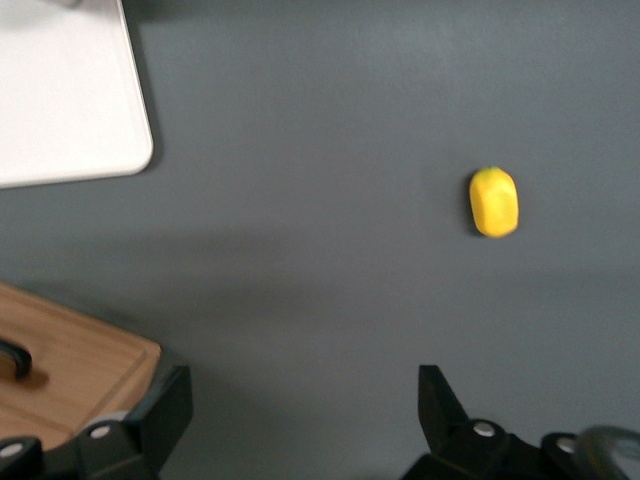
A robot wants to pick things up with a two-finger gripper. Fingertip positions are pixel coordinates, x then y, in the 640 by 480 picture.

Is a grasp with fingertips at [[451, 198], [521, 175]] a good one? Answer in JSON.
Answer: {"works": true}

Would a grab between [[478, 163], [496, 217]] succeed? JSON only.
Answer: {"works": false, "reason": "finger_hits_object"}

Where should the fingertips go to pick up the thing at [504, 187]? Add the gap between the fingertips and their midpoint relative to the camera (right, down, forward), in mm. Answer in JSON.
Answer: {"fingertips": [[486, 162], [486, 236]], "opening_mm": 90, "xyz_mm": [191, -47, 455]}

